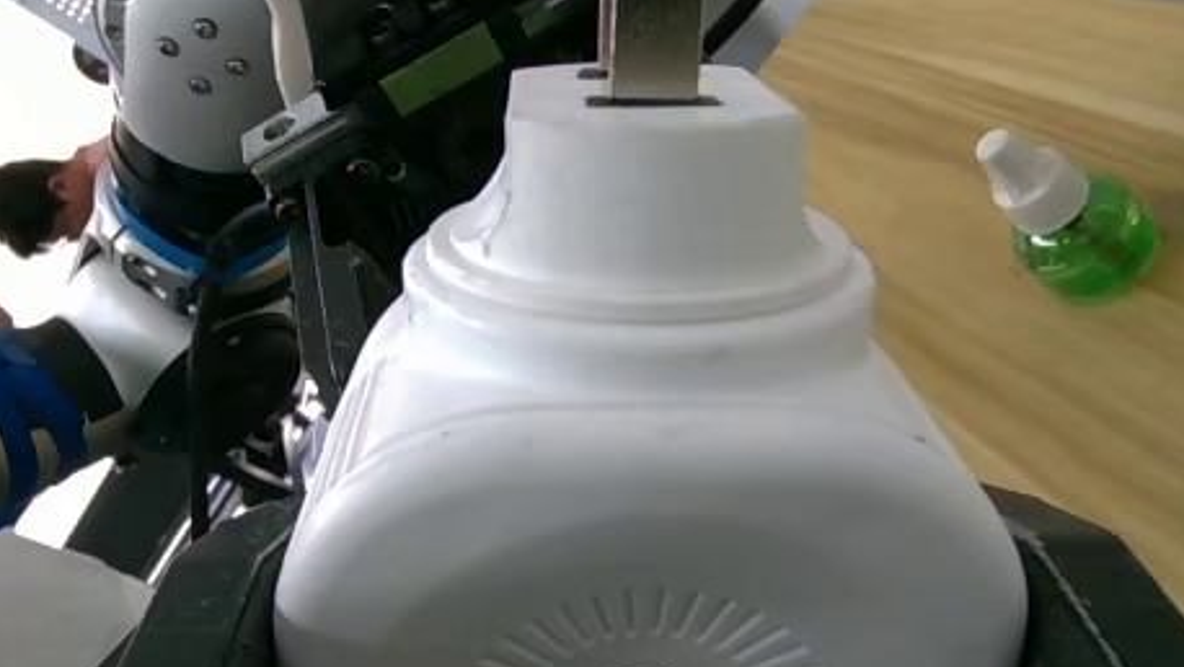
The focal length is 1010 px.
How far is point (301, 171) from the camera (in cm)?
17.5
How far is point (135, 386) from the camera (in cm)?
31.3
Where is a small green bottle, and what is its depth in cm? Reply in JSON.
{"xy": [1087, 236], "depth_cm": 38.1}
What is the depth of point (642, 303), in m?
0.068
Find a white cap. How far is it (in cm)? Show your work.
Location: (1040, 190)
Endpoints: (985, 136), (1071, 222)
Span in pixels = sqrt((1071 - 985)^2 + (222 - 136)^2) = 122 px
True span ≈ 4.6 cm
Distance from the camera = focal length * true span / span in pixels = 1010 * 4.6 / 122 = 38.1 cm
